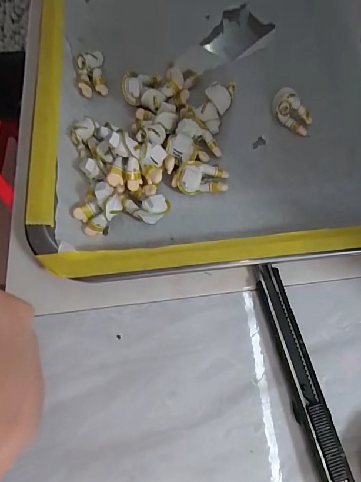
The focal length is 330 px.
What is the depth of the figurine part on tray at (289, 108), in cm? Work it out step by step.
Edge pixels: (277, 92), (306, 135)
Real size ≈ 3.6 cm
Size in pixels = √((306 − 277)² + (135 − 92)²) = 52 px
Depth = focal length × real size ÷ size in pixels = 330 × 3.6 ÷ 52 = 22.8 cm
